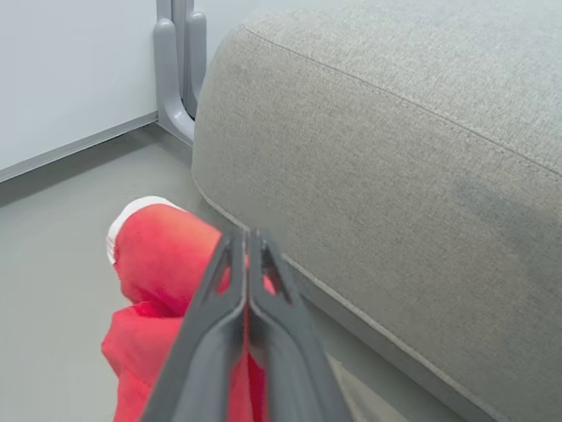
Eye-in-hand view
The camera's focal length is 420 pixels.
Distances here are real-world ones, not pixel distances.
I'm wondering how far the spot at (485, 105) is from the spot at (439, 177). approx. 6.6 cm
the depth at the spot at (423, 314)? approx. 38.8 cm
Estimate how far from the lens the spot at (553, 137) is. approx. 32.0 cm
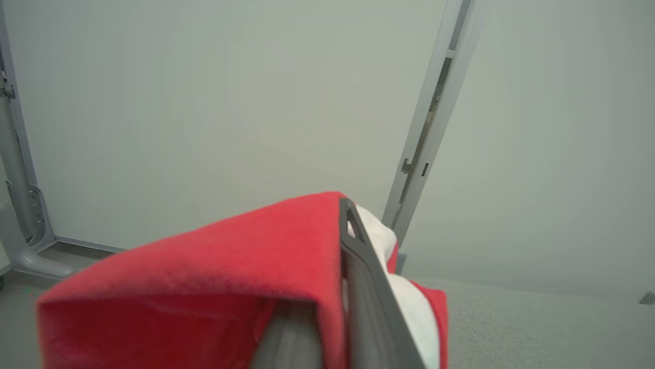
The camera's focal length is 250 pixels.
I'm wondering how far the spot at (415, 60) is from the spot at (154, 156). approx. 66.8 cm
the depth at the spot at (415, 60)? approx. 55.2 cm
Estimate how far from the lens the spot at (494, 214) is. approx. 67.6 cm
